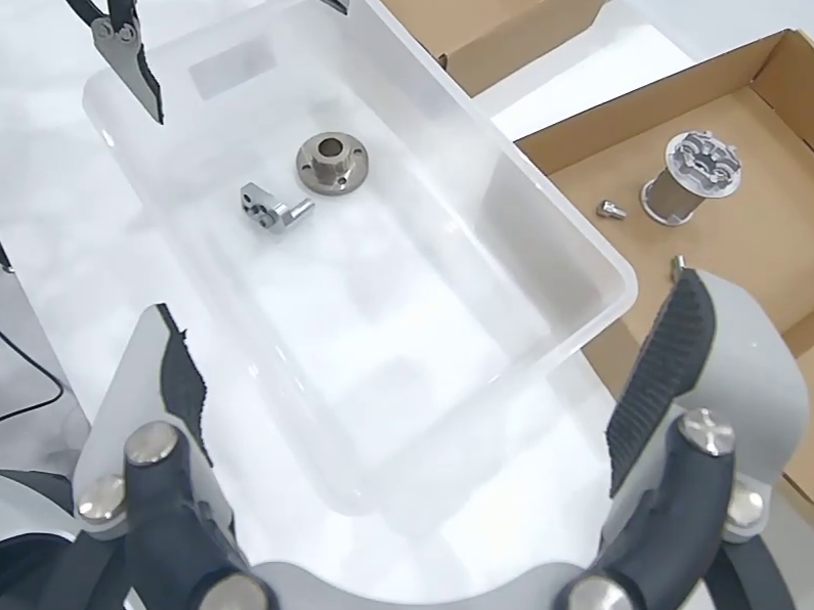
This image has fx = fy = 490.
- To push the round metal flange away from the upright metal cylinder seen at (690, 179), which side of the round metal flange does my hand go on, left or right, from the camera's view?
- Right
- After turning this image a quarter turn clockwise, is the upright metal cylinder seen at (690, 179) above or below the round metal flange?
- Below
